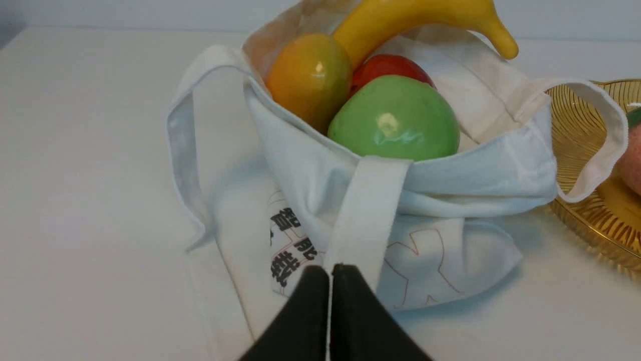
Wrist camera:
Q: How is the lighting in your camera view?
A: The scene is evenly but softly lit, with muted shadows and a slightly dim look.
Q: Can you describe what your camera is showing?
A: A white cloth bag filled with colorful fruit sits on a white table beside a golden basket or bowl, with your dark gripper at the bottom of the view.
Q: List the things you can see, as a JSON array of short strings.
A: ["white cloth bag", "yellow banana-like fruit", "orange-yellow round fruit", "red round fruit", "green round fruit", "golden woven-look basket or bowl", "pinkish fruit", "white table", "black gripper"]
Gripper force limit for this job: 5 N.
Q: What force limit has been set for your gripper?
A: 5 N
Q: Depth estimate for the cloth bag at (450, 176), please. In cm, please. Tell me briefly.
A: The camera is 22.0 cm from the cloth bag at (450, 176).
